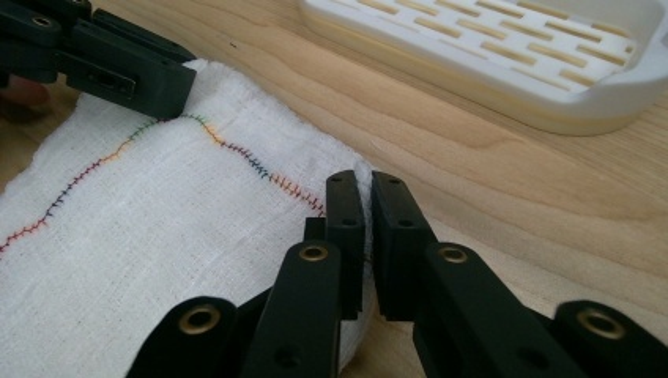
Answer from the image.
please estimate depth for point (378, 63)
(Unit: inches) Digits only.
6.2

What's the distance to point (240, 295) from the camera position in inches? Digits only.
3.5

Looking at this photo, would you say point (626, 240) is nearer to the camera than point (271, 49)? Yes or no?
Yes.

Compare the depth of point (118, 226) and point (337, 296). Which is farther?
point (118, 226)

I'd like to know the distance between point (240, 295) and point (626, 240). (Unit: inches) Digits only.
4.7

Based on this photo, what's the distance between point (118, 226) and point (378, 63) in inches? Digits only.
4.9

